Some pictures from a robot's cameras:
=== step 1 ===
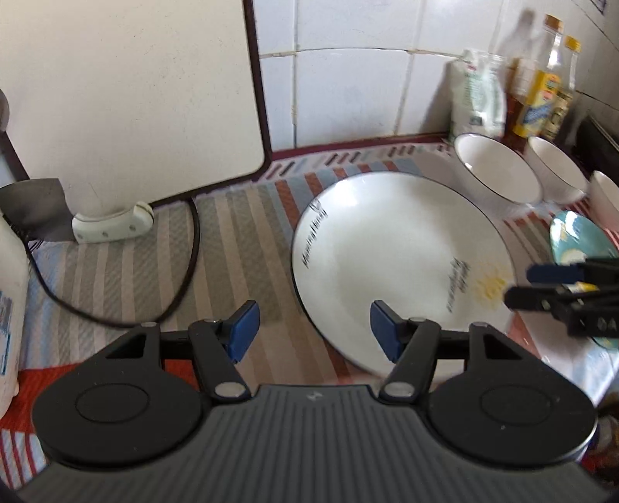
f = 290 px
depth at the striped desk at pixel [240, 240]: 267 mm
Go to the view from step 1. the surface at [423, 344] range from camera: 82 mm
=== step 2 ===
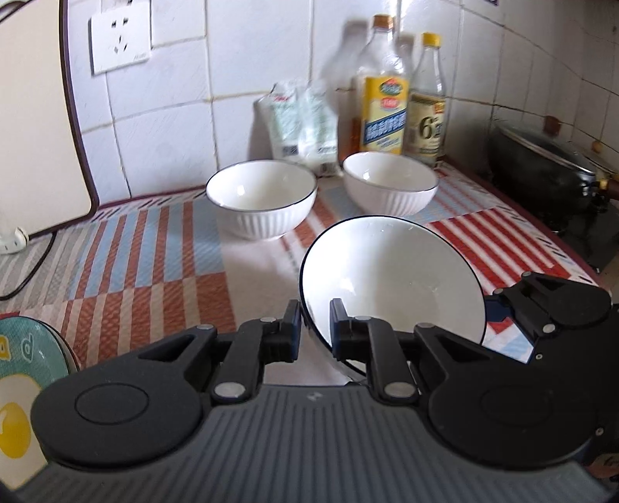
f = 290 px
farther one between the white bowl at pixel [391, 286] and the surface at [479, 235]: The surface at [479, 235]
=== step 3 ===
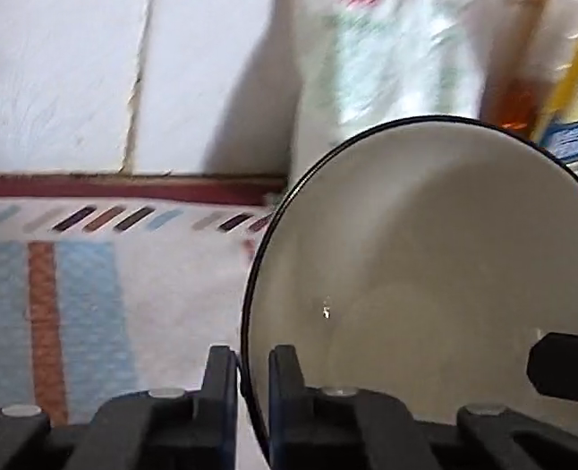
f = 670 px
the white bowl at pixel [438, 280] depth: 190 mm
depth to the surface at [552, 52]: 353 mm
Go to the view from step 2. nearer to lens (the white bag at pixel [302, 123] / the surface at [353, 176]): The surface at [353, 176]
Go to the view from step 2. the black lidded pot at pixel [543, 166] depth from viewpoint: 361 mm
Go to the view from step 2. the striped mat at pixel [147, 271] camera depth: 277 mm
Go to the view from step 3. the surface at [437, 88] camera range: 353 mm
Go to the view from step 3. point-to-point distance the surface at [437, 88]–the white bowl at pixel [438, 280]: 191 mm
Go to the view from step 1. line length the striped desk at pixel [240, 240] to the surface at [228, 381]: 212 mm
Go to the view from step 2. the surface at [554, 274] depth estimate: 277 mm
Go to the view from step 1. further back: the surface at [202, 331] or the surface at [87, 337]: The surface at [87, 337]
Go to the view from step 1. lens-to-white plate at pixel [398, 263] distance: 258 mm
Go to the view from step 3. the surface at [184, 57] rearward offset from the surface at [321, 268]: 164 mm
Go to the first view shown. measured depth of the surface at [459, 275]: 244 mm
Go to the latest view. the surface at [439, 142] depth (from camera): 180 mm
